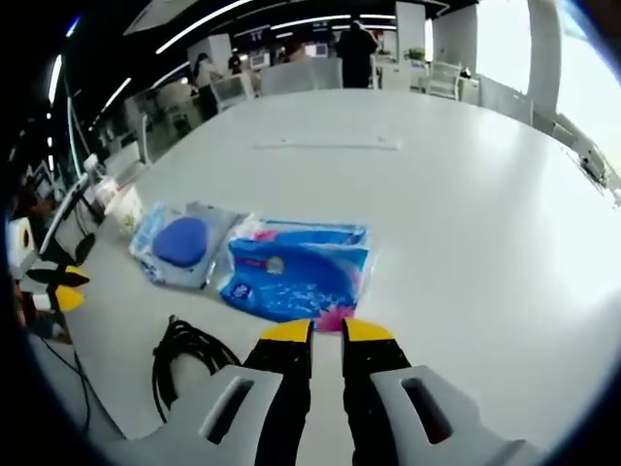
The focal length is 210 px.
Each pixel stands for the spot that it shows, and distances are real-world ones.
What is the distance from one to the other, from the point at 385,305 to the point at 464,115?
700mm

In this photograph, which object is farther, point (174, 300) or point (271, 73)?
point (271, 73)

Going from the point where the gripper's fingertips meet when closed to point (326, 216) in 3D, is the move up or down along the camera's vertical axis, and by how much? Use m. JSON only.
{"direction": "up", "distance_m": 0.068}

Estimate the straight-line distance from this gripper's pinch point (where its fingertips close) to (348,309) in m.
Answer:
0.030

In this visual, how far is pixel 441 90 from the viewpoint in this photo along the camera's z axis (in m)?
2.009

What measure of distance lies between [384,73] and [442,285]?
293.6cm

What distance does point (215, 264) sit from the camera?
0.177 metres

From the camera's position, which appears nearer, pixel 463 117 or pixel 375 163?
pixel 375 163

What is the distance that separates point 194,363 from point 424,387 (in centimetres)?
19.0

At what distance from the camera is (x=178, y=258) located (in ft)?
0.683

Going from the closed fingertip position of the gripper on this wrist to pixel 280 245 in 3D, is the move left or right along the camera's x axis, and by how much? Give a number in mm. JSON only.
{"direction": "left", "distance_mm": 46}

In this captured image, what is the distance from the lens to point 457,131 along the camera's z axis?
387 millimetres

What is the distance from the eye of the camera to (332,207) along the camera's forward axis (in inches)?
9.72

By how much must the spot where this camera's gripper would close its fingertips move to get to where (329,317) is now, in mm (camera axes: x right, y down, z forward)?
(-4, 18, 28)

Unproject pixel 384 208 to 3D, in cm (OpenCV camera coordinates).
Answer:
(7.7, -2.3, 23.6)

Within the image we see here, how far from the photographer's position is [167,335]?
13.5 cm

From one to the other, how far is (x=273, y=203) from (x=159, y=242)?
0.180m

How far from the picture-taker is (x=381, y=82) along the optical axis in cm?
217.2

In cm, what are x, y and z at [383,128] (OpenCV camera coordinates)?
(13.9, -21.4, 39.7)

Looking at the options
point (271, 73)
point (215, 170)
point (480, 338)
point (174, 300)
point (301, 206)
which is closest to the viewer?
point (480, 338)

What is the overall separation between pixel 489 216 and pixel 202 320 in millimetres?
361

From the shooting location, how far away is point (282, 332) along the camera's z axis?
83mm

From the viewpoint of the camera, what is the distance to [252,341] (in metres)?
0.150

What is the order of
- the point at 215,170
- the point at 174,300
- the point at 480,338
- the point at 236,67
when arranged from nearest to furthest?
1. the point at 480,338
2. the point at 174,300
3. the point at 215,170
4. the point at 236,67

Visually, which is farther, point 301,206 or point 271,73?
point 271,73

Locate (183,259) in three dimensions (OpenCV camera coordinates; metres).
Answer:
(-0.163, 0.039, 0.206)

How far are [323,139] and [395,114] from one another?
9.84 inches
